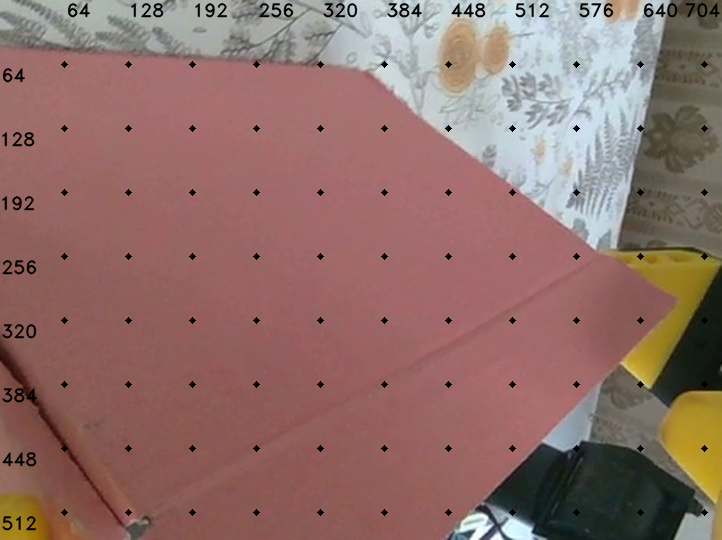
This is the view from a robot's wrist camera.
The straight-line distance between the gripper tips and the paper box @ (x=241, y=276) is 2.6 in.
